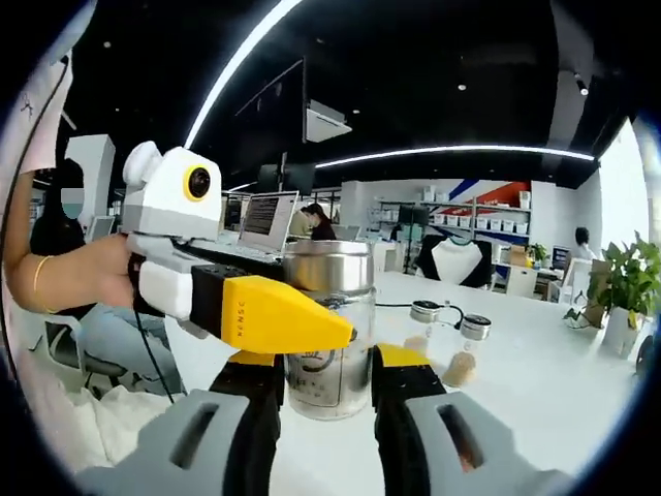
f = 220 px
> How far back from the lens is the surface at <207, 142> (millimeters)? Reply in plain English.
The z-distance from the camera to the surface at <207, 142> is 3781 mm.
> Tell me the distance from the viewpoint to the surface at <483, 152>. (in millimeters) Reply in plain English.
The surface at <483, 152> appears at a camera distance of 3276 mm.
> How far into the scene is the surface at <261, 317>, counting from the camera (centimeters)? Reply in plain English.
From where the picture was taken, the surface at <261, 317> is about 7.0 cm away.
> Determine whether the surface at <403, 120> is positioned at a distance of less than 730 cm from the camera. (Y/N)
Y
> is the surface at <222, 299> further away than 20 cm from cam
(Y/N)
N
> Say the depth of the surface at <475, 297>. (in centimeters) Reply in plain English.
The z-distance from the camera to the surface at <475, 297> is 77.6 cm.
